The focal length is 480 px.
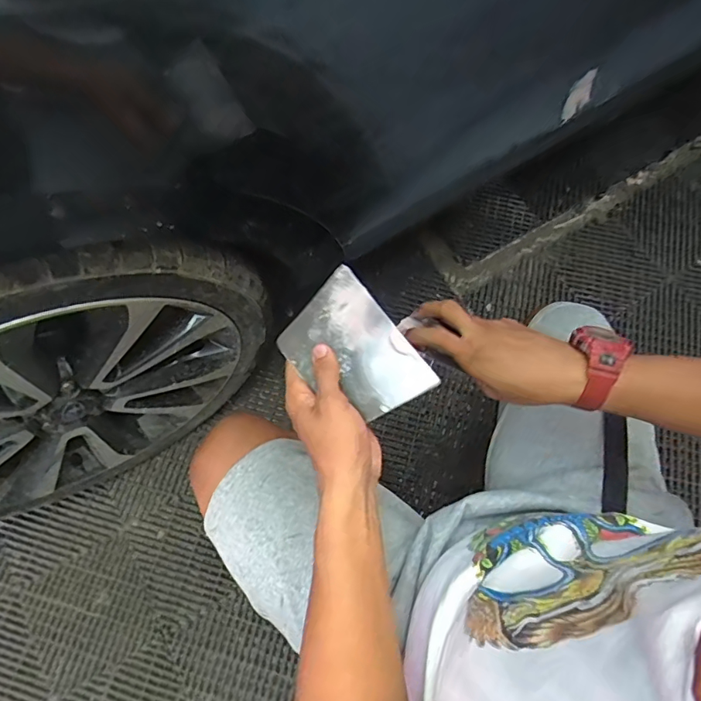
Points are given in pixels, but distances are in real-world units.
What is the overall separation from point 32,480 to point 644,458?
0.895 meters

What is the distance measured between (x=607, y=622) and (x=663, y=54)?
80.9 cm

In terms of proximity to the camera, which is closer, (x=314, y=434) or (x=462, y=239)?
(x=314, y=434)

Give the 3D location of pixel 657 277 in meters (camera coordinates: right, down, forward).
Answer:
(0.675, -0.161, 1.067)

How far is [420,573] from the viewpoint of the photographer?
20.96 inches

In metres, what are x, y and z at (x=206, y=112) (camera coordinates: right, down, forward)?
(-0.162, -0.267, 0.544)

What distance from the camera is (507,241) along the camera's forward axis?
3.675ft

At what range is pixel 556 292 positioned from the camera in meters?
1.067

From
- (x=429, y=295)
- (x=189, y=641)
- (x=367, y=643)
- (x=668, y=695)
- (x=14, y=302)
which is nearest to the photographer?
(x=668, y=695)

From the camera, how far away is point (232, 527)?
22.01 inches

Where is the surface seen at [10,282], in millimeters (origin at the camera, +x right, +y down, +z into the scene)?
(-294, -59, 420)

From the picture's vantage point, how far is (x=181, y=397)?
0.818 meters

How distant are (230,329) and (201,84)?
31.0 cm

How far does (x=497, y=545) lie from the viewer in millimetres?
466

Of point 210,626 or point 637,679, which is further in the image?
point 210,626

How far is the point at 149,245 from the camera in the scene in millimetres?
495

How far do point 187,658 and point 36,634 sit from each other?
0.279 metres

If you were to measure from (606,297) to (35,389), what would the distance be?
105.1cm

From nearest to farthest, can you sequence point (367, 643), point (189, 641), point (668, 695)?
point (668, 695)
point (367, 643)
point (189, 641)

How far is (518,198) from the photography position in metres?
1.132

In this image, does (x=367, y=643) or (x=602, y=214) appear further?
(x=602, y=214)

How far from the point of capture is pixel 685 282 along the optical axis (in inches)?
41.81
